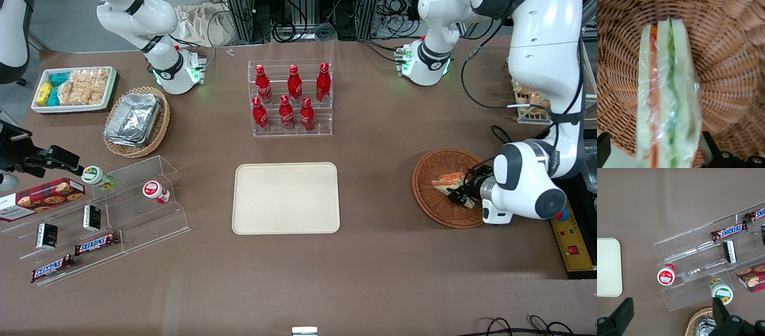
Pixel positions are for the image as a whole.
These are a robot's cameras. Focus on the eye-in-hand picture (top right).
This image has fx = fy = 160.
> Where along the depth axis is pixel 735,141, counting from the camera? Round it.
about 23 cm
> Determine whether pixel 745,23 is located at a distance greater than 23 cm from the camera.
no
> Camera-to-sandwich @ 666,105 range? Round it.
about 13 cm
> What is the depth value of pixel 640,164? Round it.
about 14 cm
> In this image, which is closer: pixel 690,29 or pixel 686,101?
pixel 686,101
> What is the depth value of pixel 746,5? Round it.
about 13 cm
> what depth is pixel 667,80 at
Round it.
about 13 cm
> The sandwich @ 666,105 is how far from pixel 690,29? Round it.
about 9 cm
